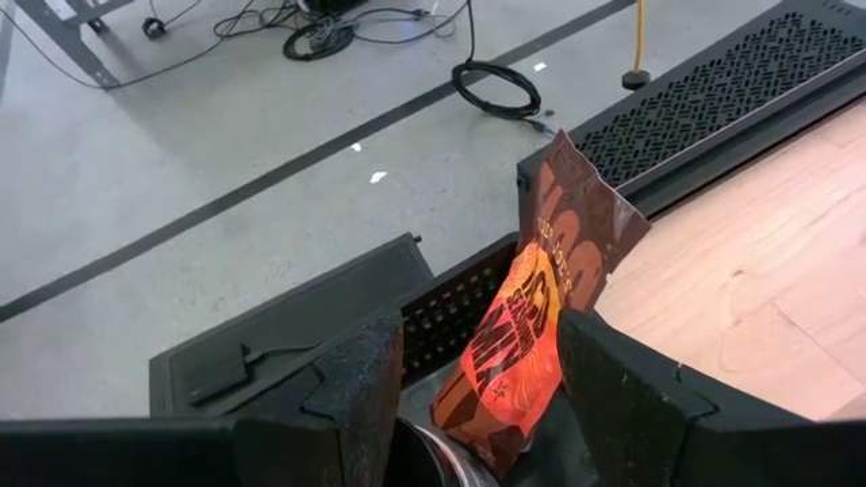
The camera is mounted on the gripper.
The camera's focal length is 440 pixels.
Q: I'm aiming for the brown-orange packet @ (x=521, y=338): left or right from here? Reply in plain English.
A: To line up with the brown-orange packet @ (x=521, y=338), the gripper must shift right.
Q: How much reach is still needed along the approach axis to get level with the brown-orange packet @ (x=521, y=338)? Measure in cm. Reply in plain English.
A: In the pointing direction, the distance still to close between the jaws and the brown-orange packet @ (x=521, y=338) is 3.9 centimetres.
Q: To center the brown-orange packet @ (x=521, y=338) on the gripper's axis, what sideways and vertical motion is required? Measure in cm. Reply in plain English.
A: The in-plane displacement from the gripper axis to the brown-orange packet @ (x=521, y=338) amounts to 2.0 centimetres right and 2.8 centimetres down.
